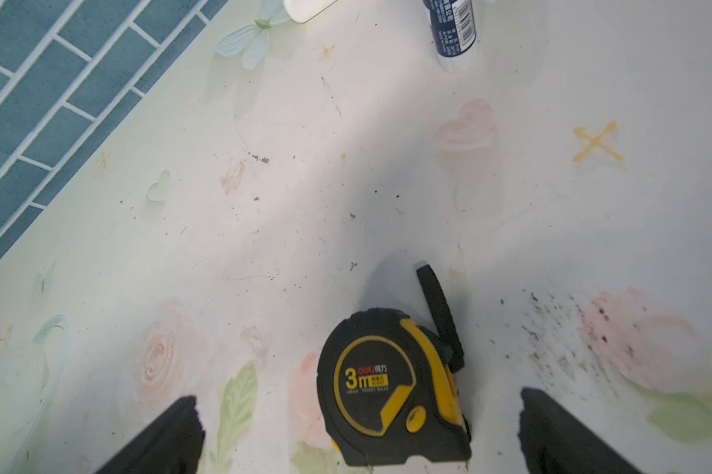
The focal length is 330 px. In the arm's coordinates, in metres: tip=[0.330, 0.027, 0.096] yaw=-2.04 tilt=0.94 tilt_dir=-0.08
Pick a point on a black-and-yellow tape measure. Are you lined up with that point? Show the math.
Black-and-yellow tape measure: at (384, 386)
Where the gripper would land, going straight down: (412, 391)
Error right in the image ≈ -0.012 m
Error up in the image ≈ 0.002 m
Image right, in the arm's axes = (cos(yaw), sin(yaw)) = (cos(-2.04), sin(-2.04)) = (-0.452, -0.892)
Image up, in the arm's axes = (-sin(yaw), cos(yaw)) = (0.892, -0.452)
Move = error right × image right + error up × image up = -0.012 × (-0.452, -0.892) + 0.002 × (0.892, -0.452) = (0.007, 0.010) m
Goal = tip + move = (0.330, 0.027) + (0.007, 0.010) = (0.337, 0.037) m
Distance to move = √(0.007² + 0.010²) = 0.012 m
Lined up (within 0.02 m)? 0.012 < 0.02, so yes
